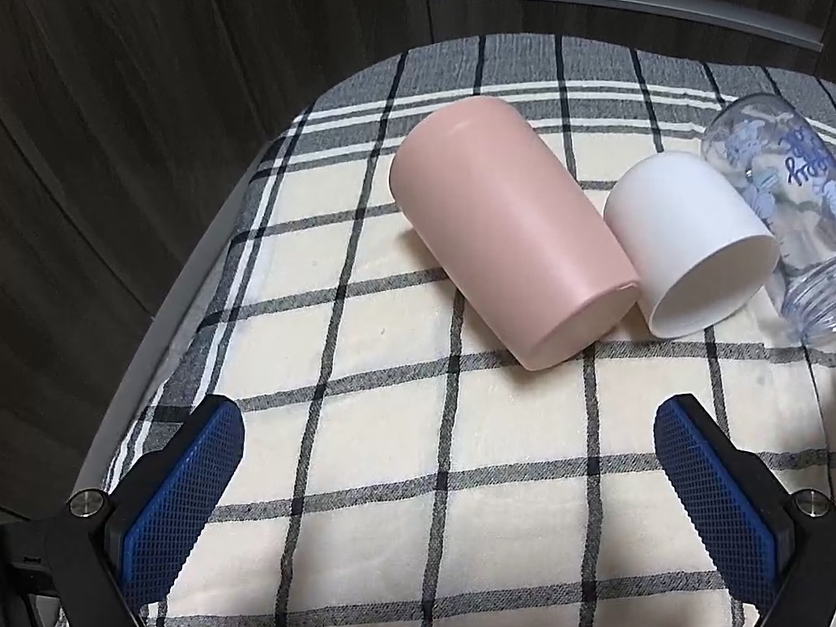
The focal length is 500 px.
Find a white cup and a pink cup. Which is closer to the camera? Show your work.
White cup: at (699, 250), depth ≈ 16.8 cm
Pink cup: at (479, 185), depth ≈ 19.1 cm
Comparison: 16.8 < 19.1
Closer to the camera: white cup
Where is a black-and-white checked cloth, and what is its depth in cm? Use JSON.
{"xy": [447, 550], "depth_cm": 16.3}
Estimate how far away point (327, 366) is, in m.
0.216
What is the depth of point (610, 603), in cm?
14.4
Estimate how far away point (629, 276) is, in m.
0.175
